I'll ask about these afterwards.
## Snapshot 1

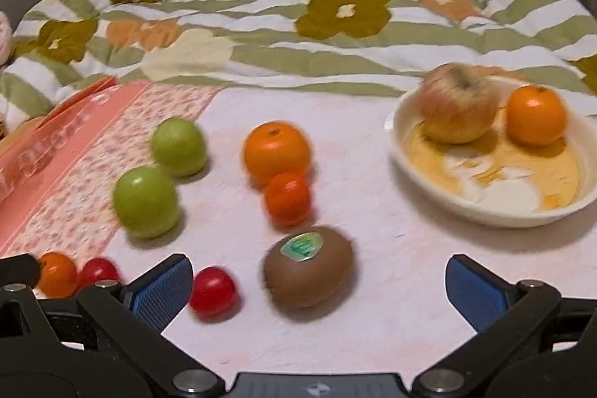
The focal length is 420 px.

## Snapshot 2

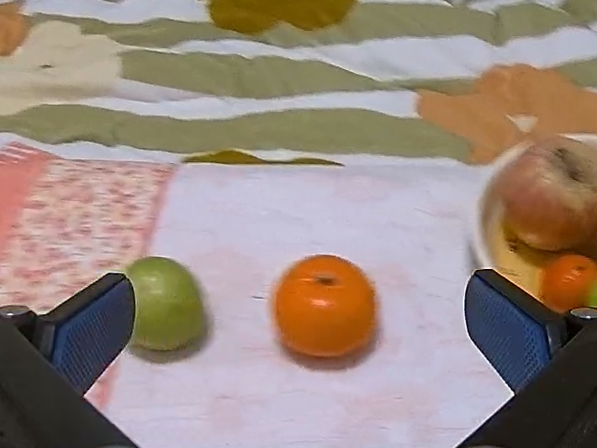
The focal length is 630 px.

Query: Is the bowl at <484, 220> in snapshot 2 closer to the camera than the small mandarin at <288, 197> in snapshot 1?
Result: No.
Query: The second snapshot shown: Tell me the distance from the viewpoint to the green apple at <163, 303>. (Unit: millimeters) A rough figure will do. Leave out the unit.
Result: 321
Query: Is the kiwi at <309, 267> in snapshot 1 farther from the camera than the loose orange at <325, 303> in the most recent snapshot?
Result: No.
